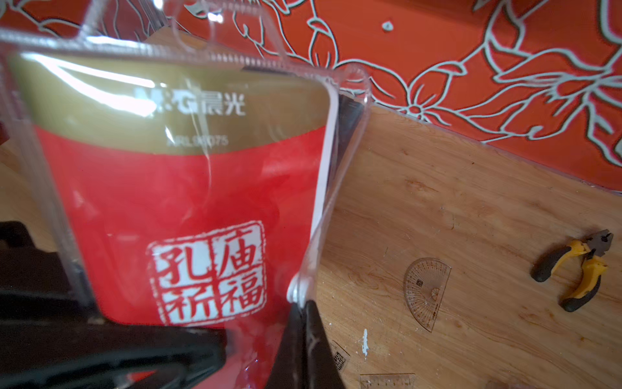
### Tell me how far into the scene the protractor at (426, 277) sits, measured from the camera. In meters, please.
About 0.333 m

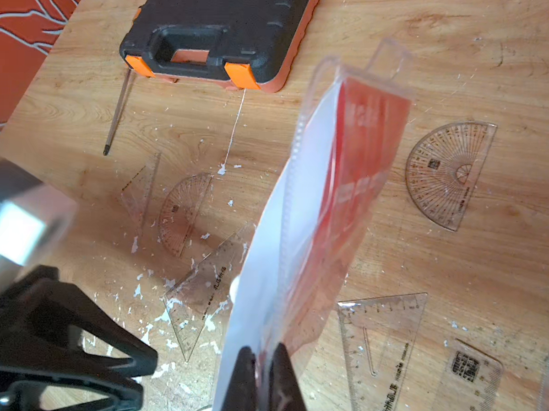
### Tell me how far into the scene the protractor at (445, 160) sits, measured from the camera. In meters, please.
About 0.276 m

